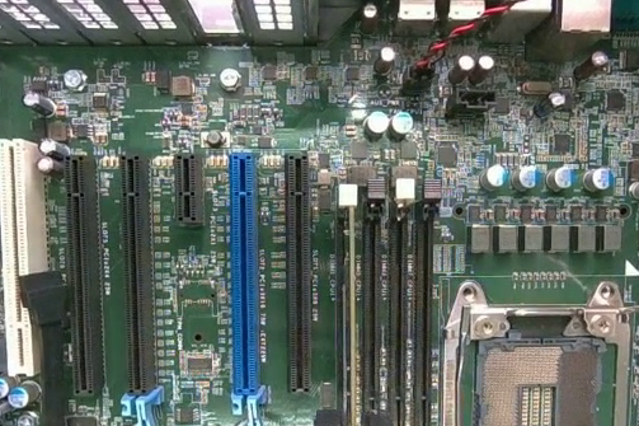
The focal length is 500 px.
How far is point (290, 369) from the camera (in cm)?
19.4
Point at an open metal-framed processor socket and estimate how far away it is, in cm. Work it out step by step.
Position in the image: (541, 401)
Endpoints: (441, 393), (630, 393)
Apparent size = 630 − 441 = 189 px
Real size ≈ 7.8 cm
Distance from the camera = focal length × real size ÷ apparent size = 500 × 7.8 ÷ 189 = 20.6 cm
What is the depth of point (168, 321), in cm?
19.5
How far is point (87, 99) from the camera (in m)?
0.189
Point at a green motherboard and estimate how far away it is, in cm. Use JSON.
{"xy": [205, 127], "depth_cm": 19.1}
